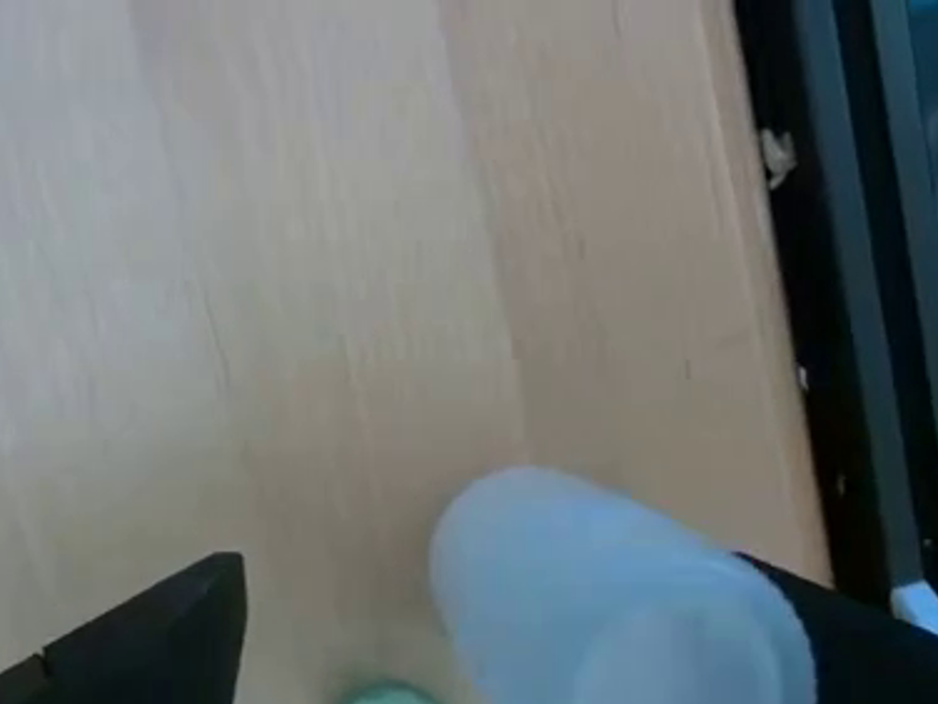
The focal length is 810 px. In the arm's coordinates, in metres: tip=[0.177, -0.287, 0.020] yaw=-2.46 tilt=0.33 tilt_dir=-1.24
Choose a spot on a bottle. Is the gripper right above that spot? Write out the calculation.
Bottle: at (627, 635)
Going straight down, the gripper lands at: (474, 597)
Gap right in the image ≈ 0.007 m
Gap up in the image ≈ 0.004 m
Image right, in the arm's axes = (cos(yaw), sin(yaw)) = (cos(-2.46), sin(-2.46)) = (-0.777, -0.630)
Image up, in the arm's axes = (-sin(yaw), cos(yaw)) = (0.630, -0.777)
Move = gap right × image right + gap up × image up = 0.007 × (-0.777, -0.630) + 0.004 × (0.630, -0.777) = (-0.003, -0.008) m
Target = tip + move = (0.177, -0.287) + (-0.003, -0.008) = (0.174, -0.295) m
Distance to move = √((-0.003)² + (-0.008)²) = 0.009 m
Lined up (within 0.02 m)? 0.009 < 0.02, so yes
